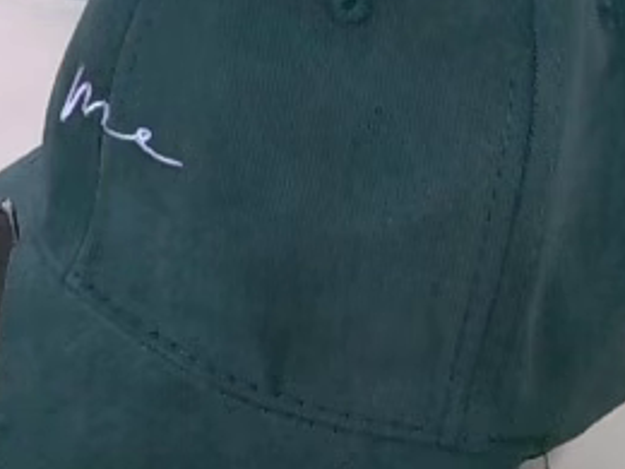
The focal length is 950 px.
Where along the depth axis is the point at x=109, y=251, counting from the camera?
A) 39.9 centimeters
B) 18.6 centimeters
B
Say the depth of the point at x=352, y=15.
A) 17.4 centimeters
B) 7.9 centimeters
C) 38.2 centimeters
A
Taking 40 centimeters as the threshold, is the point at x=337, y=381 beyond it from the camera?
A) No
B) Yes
A
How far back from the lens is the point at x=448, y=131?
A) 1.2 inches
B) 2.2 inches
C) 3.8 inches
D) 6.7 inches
D
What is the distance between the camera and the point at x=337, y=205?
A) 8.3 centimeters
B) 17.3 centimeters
B
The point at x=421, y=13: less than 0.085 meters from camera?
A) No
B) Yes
A
